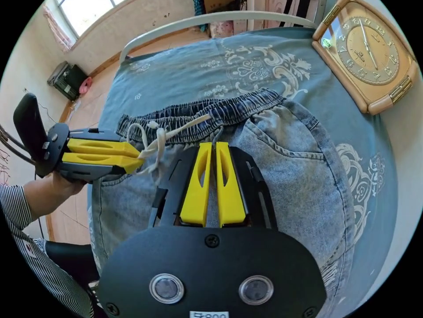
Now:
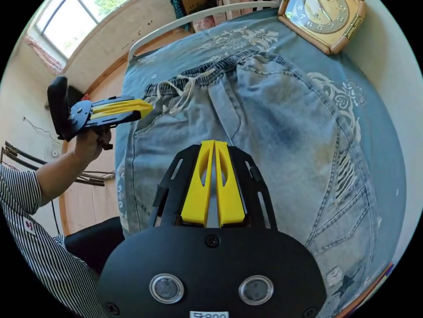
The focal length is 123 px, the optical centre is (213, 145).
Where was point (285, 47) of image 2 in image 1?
[318, 92]
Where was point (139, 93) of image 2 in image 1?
[116, 117]
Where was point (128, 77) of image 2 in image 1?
[113, 86]
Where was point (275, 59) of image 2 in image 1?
[305, 121]
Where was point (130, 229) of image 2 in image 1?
[103, 268]
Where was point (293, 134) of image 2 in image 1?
hidden
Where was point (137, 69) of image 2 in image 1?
[125, 77]
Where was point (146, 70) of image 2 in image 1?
[133, 82]
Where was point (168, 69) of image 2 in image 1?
[156, 90]
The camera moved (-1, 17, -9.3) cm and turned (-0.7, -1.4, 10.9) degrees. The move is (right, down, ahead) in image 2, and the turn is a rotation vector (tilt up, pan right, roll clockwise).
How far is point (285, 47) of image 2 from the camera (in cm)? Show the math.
Same point in image 1: (318, 92)
Lens distortion: too large to triangulate
Depth ≈ 33.5 cm
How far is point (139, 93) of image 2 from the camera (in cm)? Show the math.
Same point in image 1: (116, 117)
Lens distortion: too large to triangulate
Depth ≈ 41.2 cm
